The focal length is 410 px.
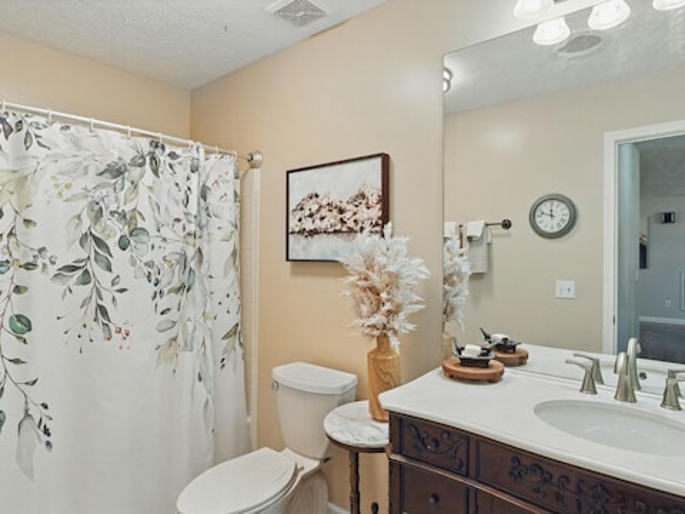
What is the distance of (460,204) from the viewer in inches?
60.9

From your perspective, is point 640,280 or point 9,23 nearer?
point 640,280

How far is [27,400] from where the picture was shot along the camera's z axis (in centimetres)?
169

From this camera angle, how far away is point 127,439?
1911 mm

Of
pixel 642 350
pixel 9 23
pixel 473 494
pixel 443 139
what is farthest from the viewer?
pixel 9 23

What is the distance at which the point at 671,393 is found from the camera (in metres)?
1.08

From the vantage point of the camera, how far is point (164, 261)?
6.64 ft

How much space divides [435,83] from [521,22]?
0.35 m

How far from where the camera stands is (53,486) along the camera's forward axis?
1.74m

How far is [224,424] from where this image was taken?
2.22 m

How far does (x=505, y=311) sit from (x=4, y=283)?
6.26 feet

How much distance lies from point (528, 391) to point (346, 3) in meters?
1.68

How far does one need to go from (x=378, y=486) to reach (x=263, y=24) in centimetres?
214

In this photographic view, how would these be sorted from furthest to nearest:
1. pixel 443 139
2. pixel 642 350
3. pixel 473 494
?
pixel 443 139 > pixel 642 350 > pixel 473 494

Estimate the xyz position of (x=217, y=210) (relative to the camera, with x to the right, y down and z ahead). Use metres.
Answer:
(-0.65, -0.24, 2.20)

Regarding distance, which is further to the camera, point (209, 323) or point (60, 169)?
point (209, 323)

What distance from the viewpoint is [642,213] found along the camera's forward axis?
3.90 feet

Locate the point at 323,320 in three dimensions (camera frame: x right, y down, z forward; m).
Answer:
(-0.09, 0.31, 2.01)

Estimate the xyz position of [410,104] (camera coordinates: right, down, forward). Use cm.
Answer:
(28, -63, 167)

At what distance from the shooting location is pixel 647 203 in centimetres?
118

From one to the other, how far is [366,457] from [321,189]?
4.03ft

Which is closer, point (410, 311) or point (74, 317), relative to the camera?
point (410, 311)

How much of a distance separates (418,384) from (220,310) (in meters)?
1.25
